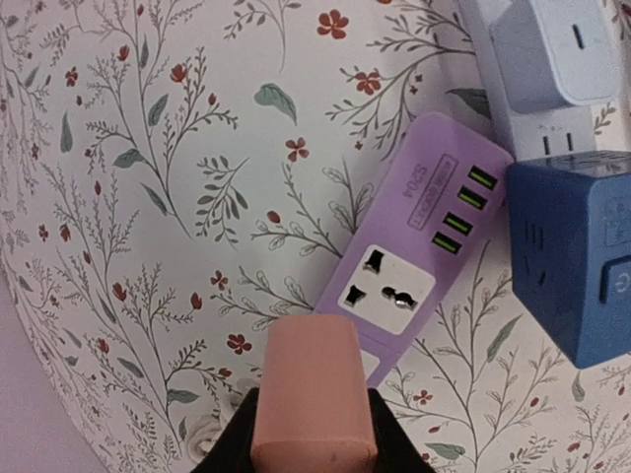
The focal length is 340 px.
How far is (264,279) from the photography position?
0.192m

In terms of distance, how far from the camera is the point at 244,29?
15.8 cm

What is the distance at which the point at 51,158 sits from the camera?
21.6cm

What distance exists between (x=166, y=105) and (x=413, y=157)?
146 mm

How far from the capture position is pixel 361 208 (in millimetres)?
169

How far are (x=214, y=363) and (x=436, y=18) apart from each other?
0.828 feet

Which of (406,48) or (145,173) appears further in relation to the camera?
(145,173)

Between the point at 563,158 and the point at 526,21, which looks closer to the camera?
the point at 526,21

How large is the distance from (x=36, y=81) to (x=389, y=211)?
306 millimetres

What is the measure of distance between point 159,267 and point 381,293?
14.9cm

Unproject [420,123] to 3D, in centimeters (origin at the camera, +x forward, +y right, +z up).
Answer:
(12.4, 4.3, 4.3)

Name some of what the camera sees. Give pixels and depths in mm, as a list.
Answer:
- pale strip [528,133]: 115 mm
- floral cloth [148,197]: 199 mm
- purple power strip [423,246]: 136 mm
- blue cube adapter [578,256]: 73 mm

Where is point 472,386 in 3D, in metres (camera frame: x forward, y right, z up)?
(0.178, 0.099, -0.096)

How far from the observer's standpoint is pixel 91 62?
0.186 metres

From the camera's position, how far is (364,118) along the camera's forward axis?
0.157 metres

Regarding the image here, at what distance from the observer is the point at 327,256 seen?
0.180 m

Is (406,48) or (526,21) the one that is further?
(406,48)

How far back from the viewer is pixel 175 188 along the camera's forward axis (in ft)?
0.629
